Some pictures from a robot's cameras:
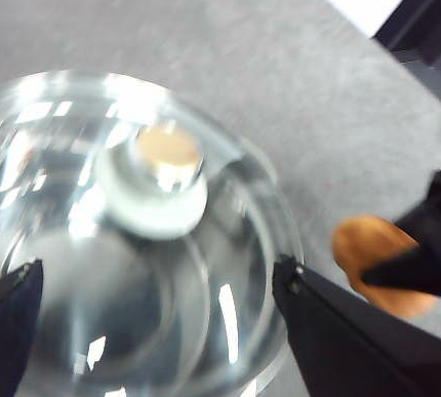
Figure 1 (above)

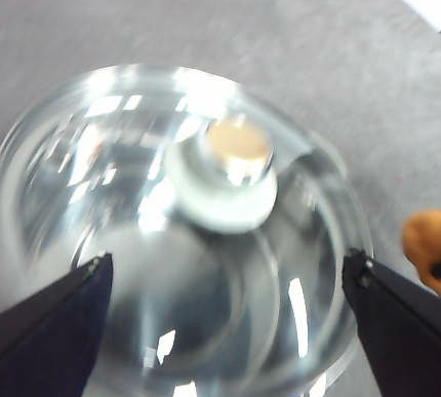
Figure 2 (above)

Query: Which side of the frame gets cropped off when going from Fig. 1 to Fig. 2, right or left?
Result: right
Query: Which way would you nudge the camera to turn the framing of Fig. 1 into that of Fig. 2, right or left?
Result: left
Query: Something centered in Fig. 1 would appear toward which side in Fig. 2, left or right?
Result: right
